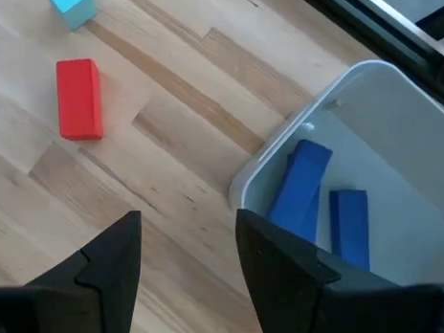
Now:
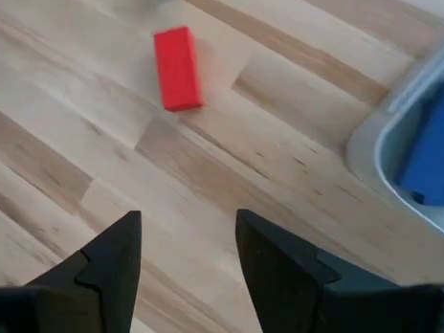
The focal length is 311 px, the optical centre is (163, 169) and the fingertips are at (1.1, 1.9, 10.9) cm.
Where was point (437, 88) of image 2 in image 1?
[296, 145]
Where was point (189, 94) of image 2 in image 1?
[89, 125]
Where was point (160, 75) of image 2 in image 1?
[60, 102]
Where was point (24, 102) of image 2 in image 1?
out of view
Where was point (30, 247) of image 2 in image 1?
out of view
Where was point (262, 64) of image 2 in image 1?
[162, 106]
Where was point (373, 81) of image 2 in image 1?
[253, 134]
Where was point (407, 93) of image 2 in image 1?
[273, 146]
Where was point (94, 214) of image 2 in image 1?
out of view
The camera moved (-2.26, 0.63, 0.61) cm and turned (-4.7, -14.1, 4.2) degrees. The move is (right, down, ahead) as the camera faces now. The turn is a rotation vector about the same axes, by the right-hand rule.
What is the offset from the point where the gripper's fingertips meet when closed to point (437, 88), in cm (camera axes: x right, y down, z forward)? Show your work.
In image 1: (296, 145)
Lens distortion: small, but the parallax is too slight for a reliable depth
Depth by eye ≈ 20.9 cm
Right of the camera ≈ 18.7 cm
Down from the camera ≈ -5.5 cm
From the fingertips = (right, down, depth) - fingertips = (18.7, -5.5, 20.9) - (1.1, 1.9, 10.9) = (17.6, -7.4, 10.0) cm
Is that point where the fingertips would close? no
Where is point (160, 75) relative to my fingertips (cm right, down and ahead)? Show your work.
In image 1: (60, 102)
Lens distortion: small
With the camera's turn undone = (60, 102) rotated by (4.7, 14.1, -4.2) degrees = (133, 84)
Disparity in x = 133 - 160 = -27 px
Pixels from centre = 133 - 163 = -30 px
Depth = (focal length · move right - pixels from centre · move ahead) / disparity = (311 · (-2.26) - (-30) · 0.61) / (-27) = (-702.86 - (-18.3)) / (-27) = -684.56 / (-27) = 25.4 cm
Right of the camera = (x - centre x) · depth / focal length = (160 - 163) · 25.4 / 311 = -0.2 cm
Down from the camera = (y - centre y) · depth / focal length = (75 - 169) · 25.4 / 311 = -7.7 cm
From the fingertips = (right, down, depth) - fingertips = (-0.2, -7.7, 25.4) - (1.1, 1.9, 10.9) = (-1.3, -9.6, 14.5) cm
Is that point where the fingertips would close? no
